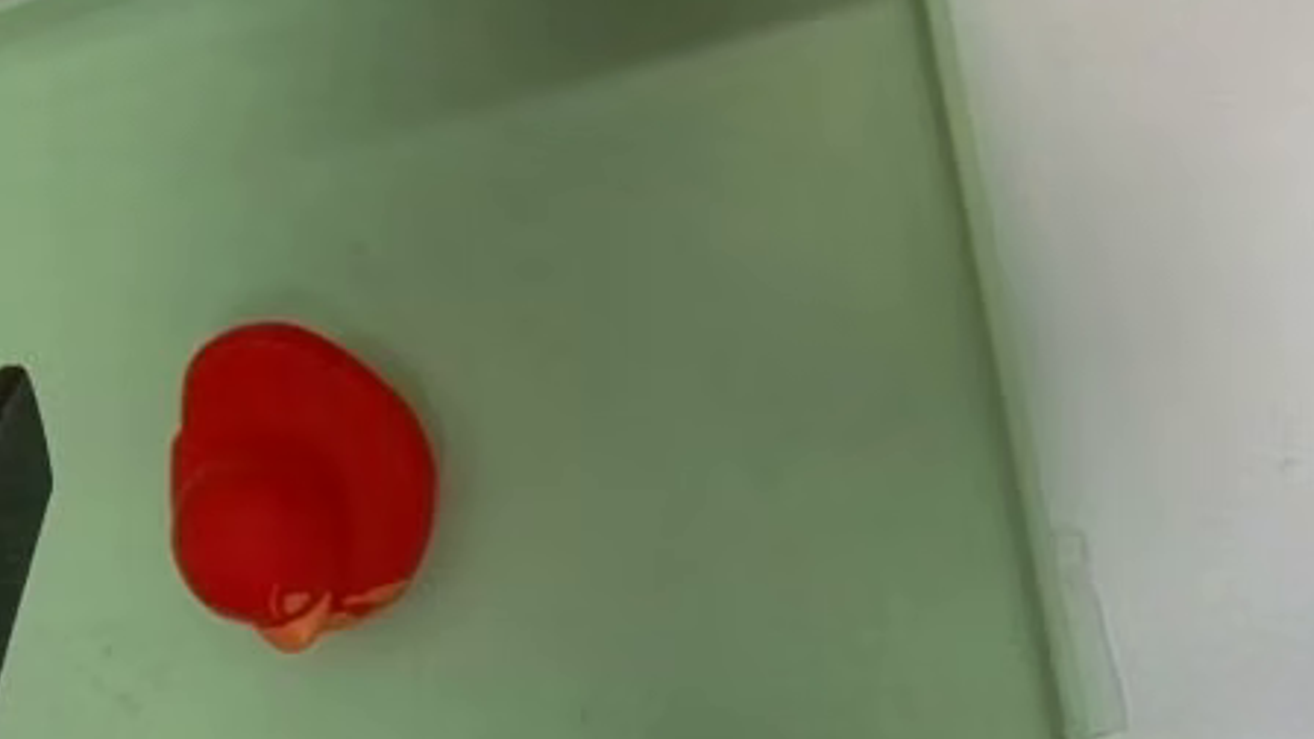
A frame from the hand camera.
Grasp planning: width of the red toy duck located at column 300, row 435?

Approximately 4.2 cm.

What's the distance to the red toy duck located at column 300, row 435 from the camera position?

Approximately 30.4 cm.

